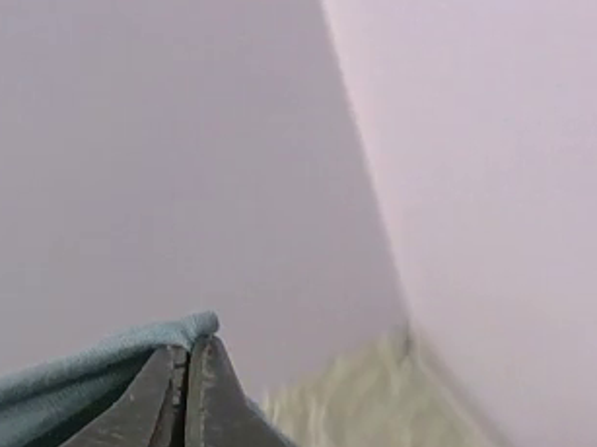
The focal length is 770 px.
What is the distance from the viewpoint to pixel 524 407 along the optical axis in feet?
2.303

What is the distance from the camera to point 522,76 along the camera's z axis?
467 mm

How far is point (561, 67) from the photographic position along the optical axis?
426 mm

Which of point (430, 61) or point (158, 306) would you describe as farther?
point (158, 306)

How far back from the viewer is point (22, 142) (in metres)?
0.672

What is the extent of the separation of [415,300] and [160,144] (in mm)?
348

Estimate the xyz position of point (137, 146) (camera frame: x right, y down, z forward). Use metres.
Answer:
(-0.154, -0.072, 0.716)

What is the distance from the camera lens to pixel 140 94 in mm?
695

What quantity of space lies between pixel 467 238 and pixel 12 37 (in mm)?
418

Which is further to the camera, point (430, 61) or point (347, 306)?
point (347, 306)

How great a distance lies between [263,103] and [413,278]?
26.1 cm

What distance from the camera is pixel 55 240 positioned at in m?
0.727

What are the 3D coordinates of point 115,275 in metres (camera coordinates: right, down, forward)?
(-0.189, 0.053, 0.771)

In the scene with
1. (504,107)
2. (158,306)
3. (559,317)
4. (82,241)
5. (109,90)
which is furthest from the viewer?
(158,306)

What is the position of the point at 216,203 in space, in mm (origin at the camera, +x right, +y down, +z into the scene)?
(-84, -20, 776)

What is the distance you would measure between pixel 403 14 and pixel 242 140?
233 mm

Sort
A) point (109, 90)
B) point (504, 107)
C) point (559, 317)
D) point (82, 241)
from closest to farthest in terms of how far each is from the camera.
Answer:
point (504, 107), point (559, 317), point (109, 90), point (82, 241)

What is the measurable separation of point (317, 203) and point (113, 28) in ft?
0.935

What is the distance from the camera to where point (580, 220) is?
476 mm

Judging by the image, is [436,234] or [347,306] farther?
[347,306]

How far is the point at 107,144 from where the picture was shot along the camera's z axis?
705mm

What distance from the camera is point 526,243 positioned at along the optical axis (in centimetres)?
55.6

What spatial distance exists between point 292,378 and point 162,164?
0.331 metres
